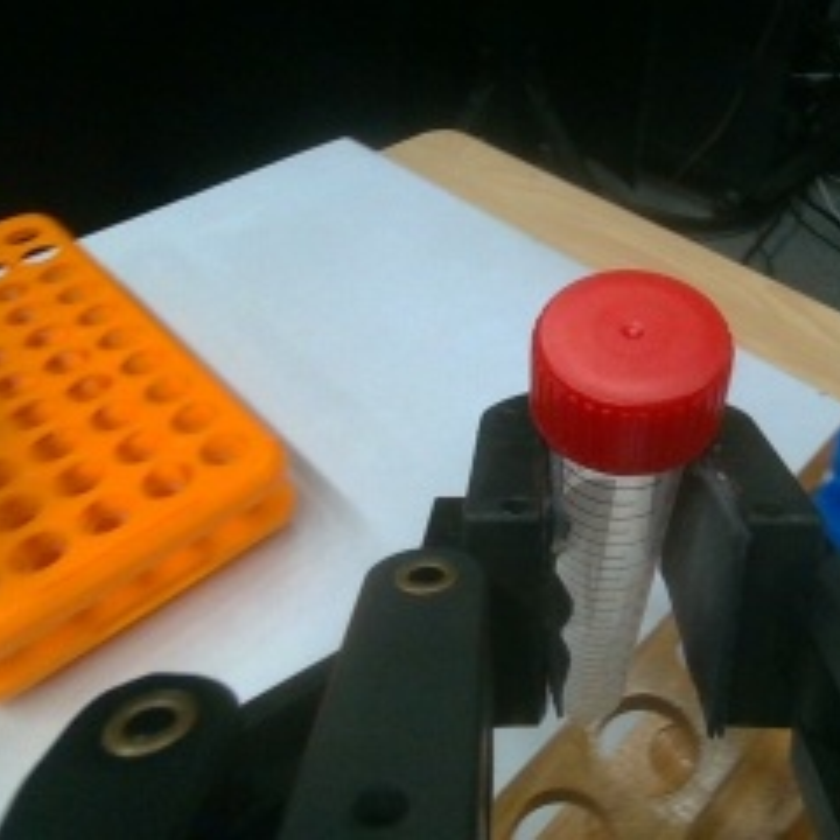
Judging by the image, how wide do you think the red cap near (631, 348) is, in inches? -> 0.7 in.
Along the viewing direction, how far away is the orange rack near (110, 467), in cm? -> 27.3 cm.
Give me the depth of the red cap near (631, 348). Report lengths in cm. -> 7.5 cm.
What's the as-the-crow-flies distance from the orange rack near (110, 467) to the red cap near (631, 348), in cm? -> 25.7 cm.
